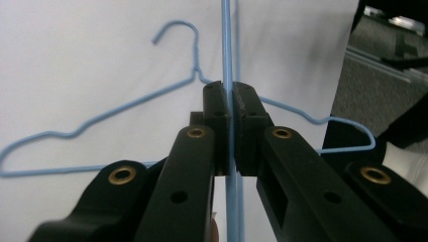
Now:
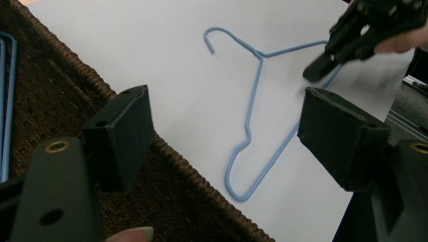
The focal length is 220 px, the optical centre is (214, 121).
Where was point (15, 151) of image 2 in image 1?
out of view
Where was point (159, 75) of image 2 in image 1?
[38, 148]
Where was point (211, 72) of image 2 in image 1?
[107, 121]
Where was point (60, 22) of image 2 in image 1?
out of view
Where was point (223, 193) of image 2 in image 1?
out of view
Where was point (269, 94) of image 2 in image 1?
hidden
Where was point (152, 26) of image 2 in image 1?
[18, 75]
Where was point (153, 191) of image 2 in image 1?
out of view
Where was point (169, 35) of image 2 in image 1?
[43, 82]
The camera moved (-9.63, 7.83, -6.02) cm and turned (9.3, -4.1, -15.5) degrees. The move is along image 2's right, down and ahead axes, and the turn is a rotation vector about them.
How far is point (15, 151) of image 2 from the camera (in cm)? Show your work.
Same point in image 1: out of view, so can't triangulate
Depth by eye ≈ 20.8 cm
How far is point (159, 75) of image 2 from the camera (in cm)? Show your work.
Same point in image 1: (38, 148)
Lens distortion: small
With the camera's turn undone = (38, 148) rotated by (-9.3, 4.1, 15.5) degrees = (55, 137)
Parallax in x = 55 − 159 = -104 px
Pixels from centre = 55 − 214 = -159 px
Depth = (focal length × move right − pixels from centre × move ahead) ÷ parallax = (220 × (-9.63) − (-159) × (-6.02)) ÷ (-104) = (-2118.6 − 957.18) ÷ (-104) = -3075.78 ÷ (-104) = 29.6 cm
